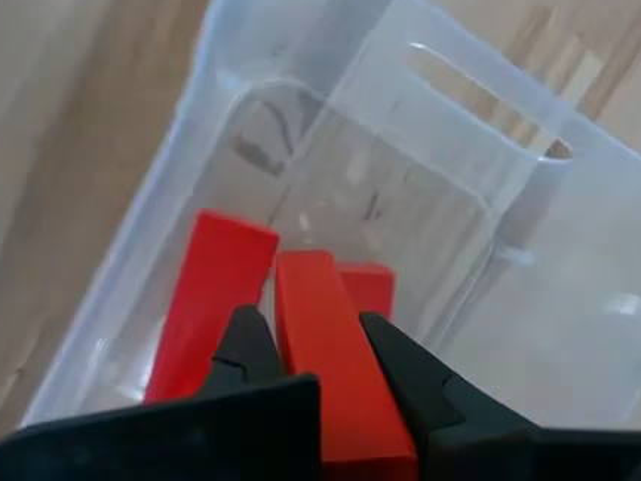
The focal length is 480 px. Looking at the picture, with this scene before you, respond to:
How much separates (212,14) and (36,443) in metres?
0.158

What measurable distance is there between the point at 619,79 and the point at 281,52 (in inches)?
5.51

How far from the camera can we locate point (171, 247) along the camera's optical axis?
17.5cm

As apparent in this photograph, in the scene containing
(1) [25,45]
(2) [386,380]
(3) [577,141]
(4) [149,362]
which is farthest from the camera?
(3) [577,141]

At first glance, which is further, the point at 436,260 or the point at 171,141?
the point at 436,260

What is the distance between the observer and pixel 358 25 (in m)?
0.175

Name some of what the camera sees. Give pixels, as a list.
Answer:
- red block (315, 316)

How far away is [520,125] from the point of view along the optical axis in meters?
0.194

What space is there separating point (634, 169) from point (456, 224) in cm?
8.5

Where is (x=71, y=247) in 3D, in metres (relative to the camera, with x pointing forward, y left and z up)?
(0.168, 0.088, -0.002)

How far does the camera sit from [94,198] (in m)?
0.167

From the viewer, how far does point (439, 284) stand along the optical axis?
19.8 cm

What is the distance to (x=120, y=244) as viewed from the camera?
171mm

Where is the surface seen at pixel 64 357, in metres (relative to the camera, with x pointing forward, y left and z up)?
(0.174, 0.094, -0.043)

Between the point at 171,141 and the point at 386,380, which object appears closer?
the point at 386,380

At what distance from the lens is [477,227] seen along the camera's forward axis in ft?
0.647

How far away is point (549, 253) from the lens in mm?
206

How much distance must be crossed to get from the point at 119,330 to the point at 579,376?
0.201 metres
